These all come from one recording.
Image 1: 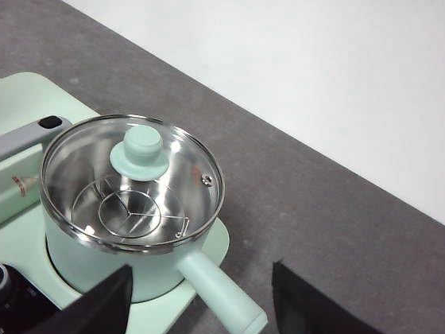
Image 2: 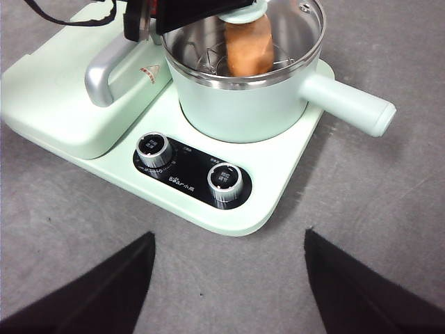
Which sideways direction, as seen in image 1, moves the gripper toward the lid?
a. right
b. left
b.
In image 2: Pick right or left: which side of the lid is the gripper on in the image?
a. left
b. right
a.
